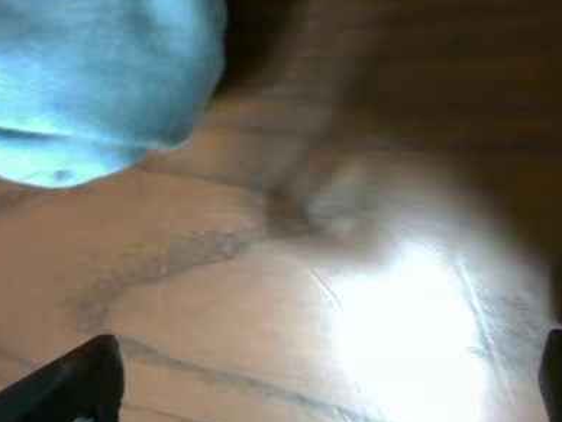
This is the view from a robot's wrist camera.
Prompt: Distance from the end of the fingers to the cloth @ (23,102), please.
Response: 7.8 centimetres

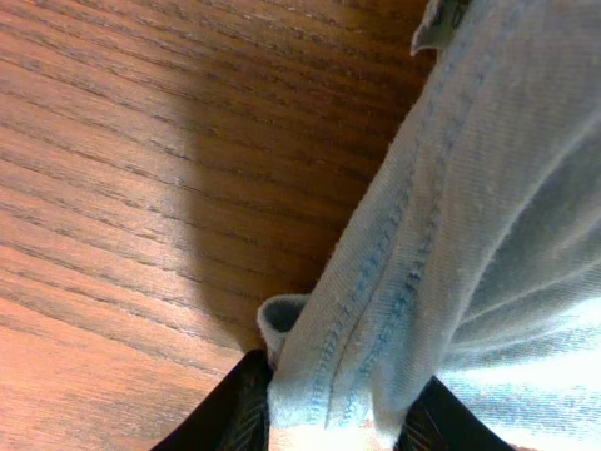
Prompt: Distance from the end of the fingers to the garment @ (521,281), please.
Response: 4.8 centimetres

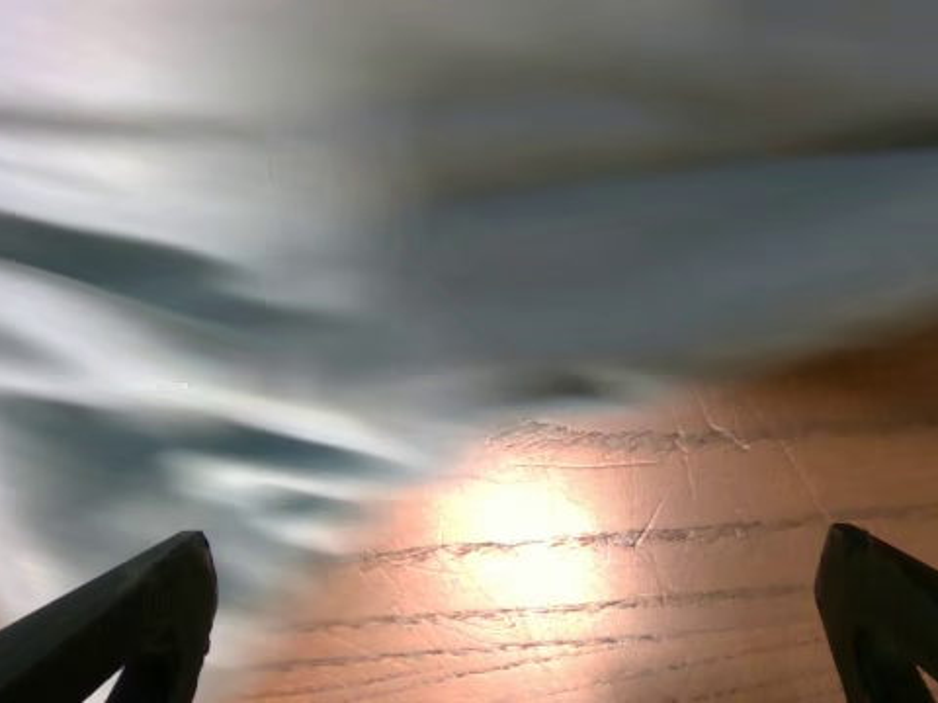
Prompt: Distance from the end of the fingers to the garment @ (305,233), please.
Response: 8.9 centimetres

